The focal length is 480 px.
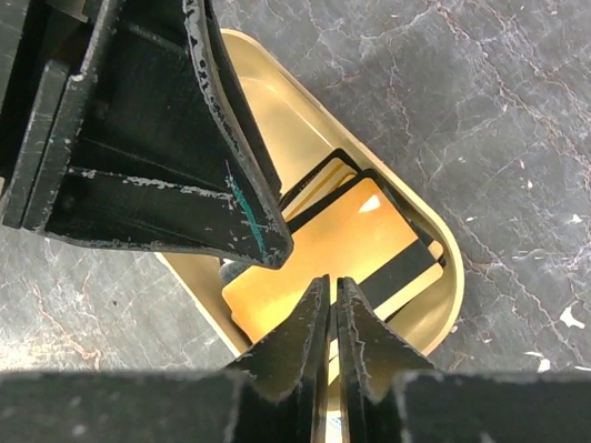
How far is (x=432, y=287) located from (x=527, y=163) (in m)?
0.079

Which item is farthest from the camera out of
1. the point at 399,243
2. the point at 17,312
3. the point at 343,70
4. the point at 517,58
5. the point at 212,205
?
the point at 17,312

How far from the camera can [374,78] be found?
0.254 meters

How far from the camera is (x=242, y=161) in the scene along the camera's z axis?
5.70 inches

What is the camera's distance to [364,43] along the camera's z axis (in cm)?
25.9

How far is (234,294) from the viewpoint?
0.712 ft

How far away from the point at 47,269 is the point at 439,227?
0.754 feet

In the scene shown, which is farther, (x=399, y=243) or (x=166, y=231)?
(x=399, y=243)

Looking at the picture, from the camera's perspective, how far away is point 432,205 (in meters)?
0.233

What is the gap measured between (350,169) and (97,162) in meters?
0.128

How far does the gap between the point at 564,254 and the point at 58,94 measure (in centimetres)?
20.7

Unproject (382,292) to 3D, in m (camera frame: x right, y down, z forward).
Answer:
(0.037, 0.030, 0.199)

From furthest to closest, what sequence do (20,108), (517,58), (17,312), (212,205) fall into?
1. (17,312)
2. (517,58)
3. (212,205)
4. (20,108)

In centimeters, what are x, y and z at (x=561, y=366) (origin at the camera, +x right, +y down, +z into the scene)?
(12.0, 6.5, 20.4)

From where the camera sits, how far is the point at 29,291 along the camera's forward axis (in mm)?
295

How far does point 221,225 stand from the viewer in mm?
160

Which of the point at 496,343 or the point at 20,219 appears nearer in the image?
the point at 20,219

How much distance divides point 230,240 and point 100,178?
4.6 cm

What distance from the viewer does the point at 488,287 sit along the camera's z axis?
0.219 m

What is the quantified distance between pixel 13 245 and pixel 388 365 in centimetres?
29.2

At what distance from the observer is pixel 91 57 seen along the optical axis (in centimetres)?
11.1

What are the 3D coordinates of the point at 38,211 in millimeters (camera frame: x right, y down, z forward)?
(-66, -2, 130)

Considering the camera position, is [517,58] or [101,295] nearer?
[517,58]
